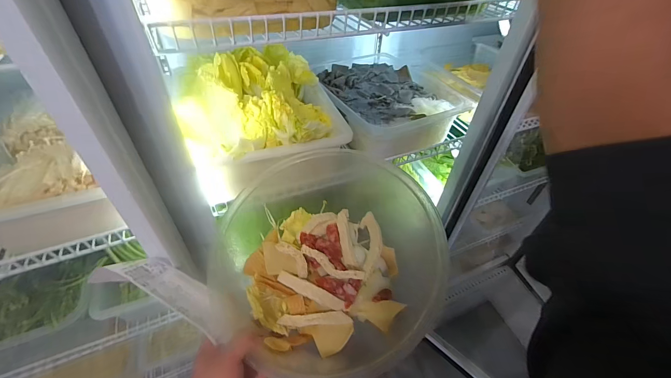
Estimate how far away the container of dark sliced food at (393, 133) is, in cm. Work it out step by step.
Edge pixels: (331, 101), (471, 102)
Actual span ≈ 32.1 cm
Apparent span = √((471 − 331)² + (102 − 101)²) = 140 px
Focal length ≈ 300 px
Depth = focal length × actual span / apparent span = 300 × 32.1 / 140 = 68.8 cm
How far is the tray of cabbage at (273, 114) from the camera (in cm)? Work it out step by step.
Edge pixels: (185, 141), (316, 78)
Actual span ≈ 26.3 cm
Apparent span = √((316 − 185)² + (141 − 78)²) = 145 px
Depth = focal length × actual span / apparent span = 300 × 26.3 / 145 = 54.4 cm
